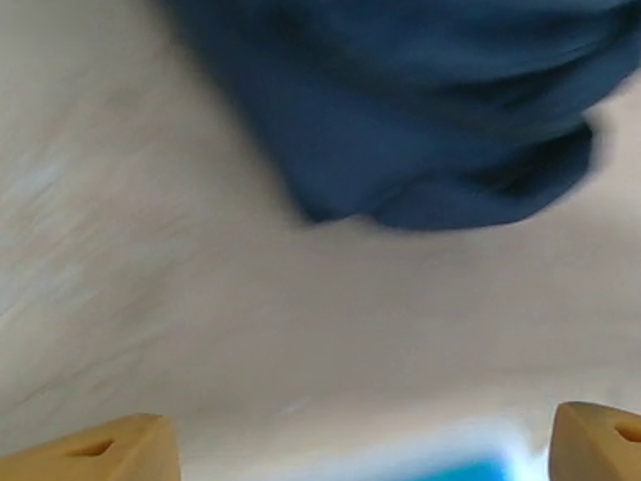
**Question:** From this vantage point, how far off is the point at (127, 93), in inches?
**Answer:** Approx. 8.8 inches

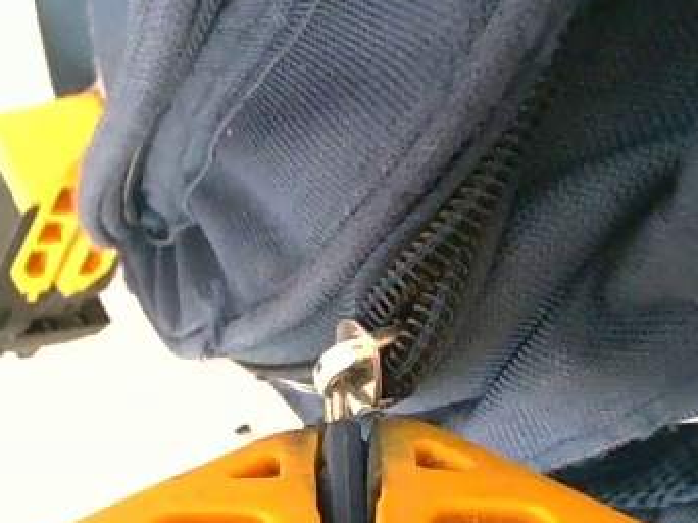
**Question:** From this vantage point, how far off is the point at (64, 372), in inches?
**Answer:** Approx. 25.9 inches

